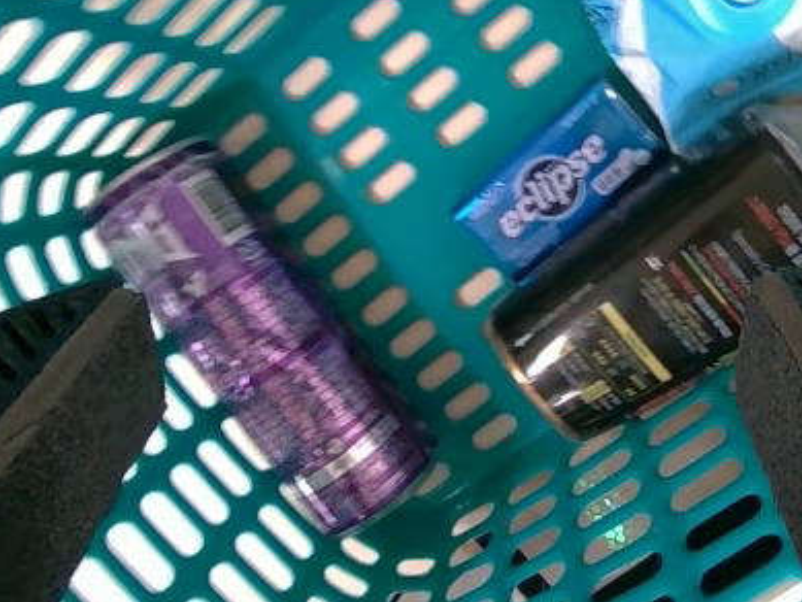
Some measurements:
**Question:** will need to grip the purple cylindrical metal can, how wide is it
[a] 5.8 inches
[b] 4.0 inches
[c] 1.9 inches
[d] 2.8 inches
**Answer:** [c] 1.9 inches

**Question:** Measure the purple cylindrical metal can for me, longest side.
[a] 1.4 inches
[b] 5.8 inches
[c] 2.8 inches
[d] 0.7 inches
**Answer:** [b] 5.8 inches

